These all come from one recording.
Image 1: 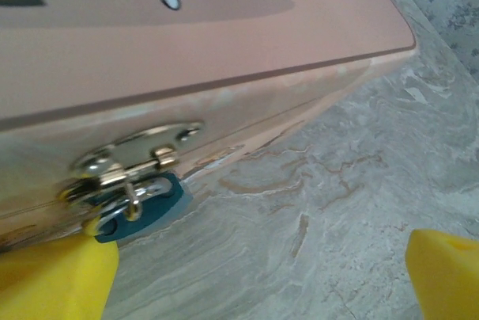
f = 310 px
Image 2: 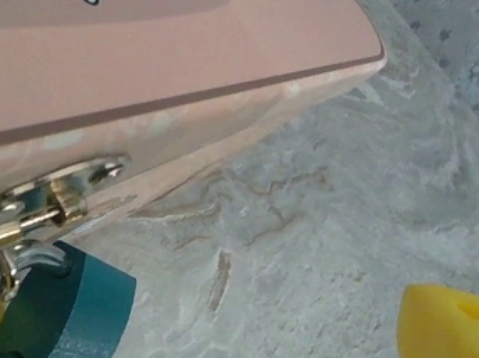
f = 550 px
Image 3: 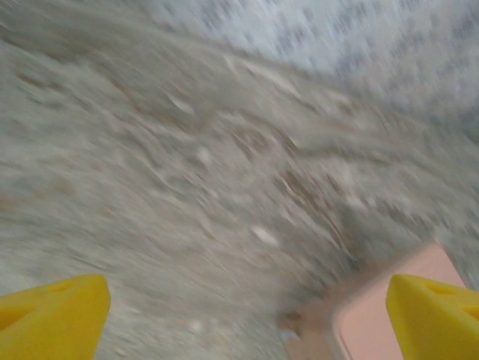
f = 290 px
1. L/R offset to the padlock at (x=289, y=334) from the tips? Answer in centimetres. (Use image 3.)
4.5 cm to the right
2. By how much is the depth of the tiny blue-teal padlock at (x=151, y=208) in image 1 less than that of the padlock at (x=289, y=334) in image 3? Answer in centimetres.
20.0 cm
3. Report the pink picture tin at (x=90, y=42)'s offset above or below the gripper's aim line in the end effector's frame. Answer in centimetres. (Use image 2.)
4.8 cm up
